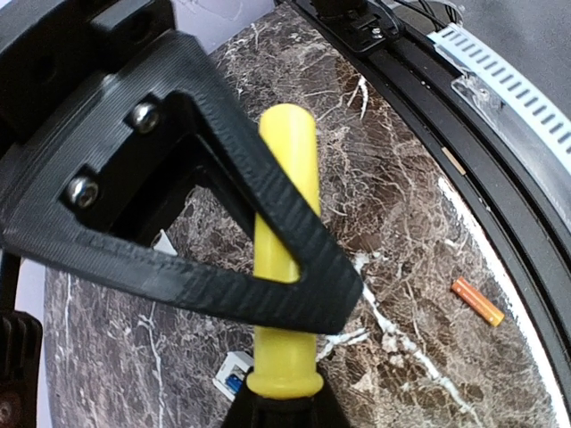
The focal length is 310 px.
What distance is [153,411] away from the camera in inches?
10.52

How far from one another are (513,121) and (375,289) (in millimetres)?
179

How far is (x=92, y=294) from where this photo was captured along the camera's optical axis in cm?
39.7

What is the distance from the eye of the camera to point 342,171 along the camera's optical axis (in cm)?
26.0

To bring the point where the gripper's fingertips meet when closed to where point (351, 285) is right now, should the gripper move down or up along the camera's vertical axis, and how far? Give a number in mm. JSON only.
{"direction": "up", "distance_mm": 38}

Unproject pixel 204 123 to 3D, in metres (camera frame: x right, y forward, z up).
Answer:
(-0.016, 0.065, 0.021)

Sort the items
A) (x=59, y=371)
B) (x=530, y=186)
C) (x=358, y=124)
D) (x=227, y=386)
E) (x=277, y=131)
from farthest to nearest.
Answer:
(x=59, y=371)
(x=358, y=124)
(x=227, y=386)
(x=530, y=186)
(x=277, y=131)

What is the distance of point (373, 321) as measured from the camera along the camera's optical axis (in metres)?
0.204

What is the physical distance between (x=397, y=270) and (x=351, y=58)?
0.235 metres

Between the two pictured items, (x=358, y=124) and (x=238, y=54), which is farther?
(x=238, y=54)

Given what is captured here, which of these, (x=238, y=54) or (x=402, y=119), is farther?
(x=238, y=54)

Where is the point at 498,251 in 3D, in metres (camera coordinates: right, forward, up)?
(0.154, 0.175, -0.025)

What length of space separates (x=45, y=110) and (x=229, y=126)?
42 mm

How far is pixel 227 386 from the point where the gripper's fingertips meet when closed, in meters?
0.160

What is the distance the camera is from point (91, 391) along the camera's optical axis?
0.329 meters

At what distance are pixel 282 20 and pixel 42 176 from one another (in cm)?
46.0

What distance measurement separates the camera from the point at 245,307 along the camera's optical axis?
58mm

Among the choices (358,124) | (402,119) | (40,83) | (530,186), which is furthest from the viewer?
(358,124)

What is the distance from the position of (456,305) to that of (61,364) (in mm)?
573

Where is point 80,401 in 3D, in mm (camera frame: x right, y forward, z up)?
(-298, 336, -282)

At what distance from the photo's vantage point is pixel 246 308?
58 millimetres

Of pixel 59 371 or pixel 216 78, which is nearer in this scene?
pixel 216 78

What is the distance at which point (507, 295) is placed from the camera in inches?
6.35

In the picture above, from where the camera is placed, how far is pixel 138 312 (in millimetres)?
329

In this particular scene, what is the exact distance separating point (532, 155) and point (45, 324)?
0.768 meters

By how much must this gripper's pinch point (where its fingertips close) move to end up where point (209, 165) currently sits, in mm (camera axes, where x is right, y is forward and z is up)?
(-24, 2, 70)

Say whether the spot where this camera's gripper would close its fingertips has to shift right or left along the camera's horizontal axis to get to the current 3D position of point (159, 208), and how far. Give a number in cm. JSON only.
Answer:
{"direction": "left", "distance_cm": 3.9}
